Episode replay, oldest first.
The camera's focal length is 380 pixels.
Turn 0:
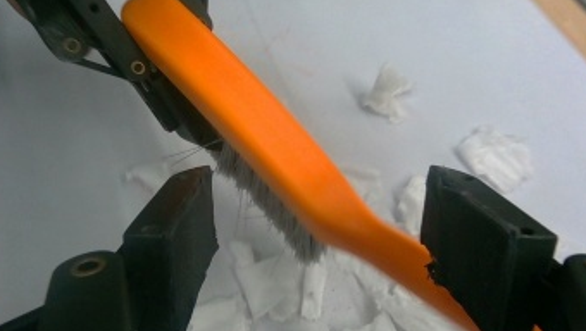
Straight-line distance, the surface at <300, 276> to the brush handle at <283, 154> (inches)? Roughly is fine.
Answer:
roughly 5 inches
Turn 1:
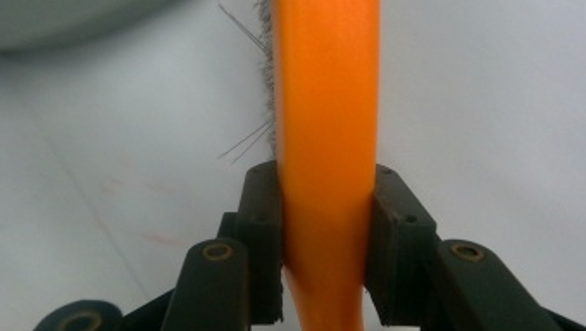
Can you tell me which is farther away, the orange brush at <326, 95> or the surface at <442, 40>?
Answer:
the surface at <442, 40>
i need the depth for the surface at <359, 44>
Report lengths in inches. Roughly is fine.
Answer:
roughly 3 inches
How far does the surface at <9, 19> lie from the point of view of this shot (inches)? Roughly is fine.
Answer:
roughly 8 inches
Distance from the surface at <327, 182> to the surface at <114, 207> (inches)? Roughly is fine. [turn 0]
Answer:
roughly 6 inches
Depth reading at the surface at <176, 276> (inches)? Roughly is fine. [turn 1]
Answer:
roughly 6 inches
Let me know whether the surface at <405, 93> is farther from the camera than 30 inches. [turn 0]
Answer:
no
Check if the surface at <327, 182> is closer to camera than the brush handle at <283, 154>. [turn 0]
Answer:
yes
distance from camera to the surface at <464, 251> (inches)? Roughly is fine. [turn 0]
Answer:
roughly 3 inches
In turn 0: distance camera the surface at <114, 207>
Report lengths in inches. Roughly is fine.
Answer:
roughly 9 inches
